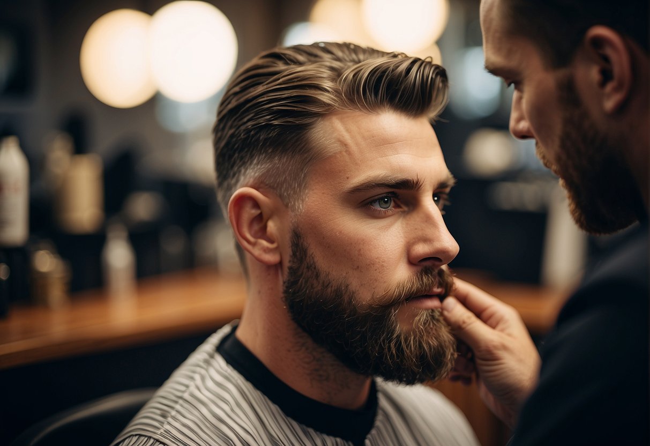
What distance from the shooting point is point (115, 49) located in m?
5.55

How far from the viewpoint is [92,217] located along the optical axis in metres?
3.13

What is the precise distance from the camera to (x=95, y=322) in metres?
2.57

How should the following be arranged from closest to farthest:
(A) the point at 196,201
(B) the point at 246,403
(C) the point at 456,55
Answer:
(B) the point at 246,403
(A) the point at 196,201
(C) the point at 456,55

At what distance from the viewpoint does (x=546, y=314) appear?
10.7 feet

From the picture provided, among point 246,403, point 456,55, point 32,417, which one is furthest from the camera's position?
point 456,55

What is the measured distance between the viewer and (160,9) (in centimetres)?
514

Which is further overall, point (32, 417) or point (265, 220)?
point (32, 417)

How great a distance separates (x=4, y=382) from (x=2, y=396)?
0.18 ft

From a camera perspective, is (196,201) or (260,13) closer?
(196,201)

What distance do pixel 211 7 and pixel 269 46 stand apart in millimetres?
2446

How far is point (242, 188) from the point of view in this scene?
4.55ft

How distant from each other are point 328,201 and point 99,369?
1.74 meters

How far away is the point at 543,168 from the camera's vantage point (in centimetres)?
511

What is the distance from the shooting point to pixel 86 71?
5547mm

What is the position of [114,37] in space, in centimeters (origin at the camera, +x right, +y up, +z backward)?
(-199, 176, -555)

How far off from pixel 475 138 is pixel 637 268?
5.72 m

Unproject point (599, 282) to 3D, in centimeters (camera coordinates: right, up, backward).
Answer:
(38, -8, -82)

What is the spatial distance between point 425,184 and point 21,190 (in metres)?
1.81

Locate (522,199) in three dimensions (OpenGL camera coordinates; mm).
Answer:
(1384, 164, -4109)

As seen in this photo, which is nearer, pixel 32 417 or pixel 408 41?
pixel 32 417

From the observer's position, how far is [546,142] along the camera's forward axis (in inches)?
41.7

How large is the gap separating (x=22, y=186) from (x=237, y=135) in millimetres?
1392
